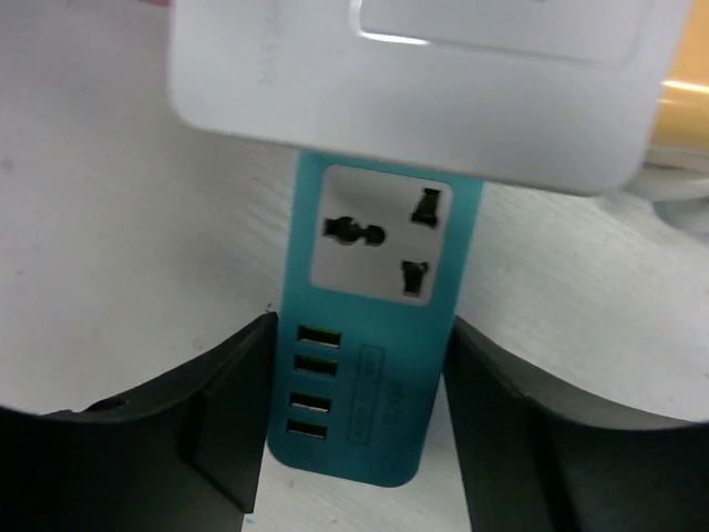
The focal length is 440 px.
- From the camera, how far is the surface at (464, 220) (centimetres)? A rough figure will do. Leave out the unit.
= 11
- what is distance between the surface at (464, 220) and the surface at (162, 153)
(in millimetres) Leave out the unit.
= 105
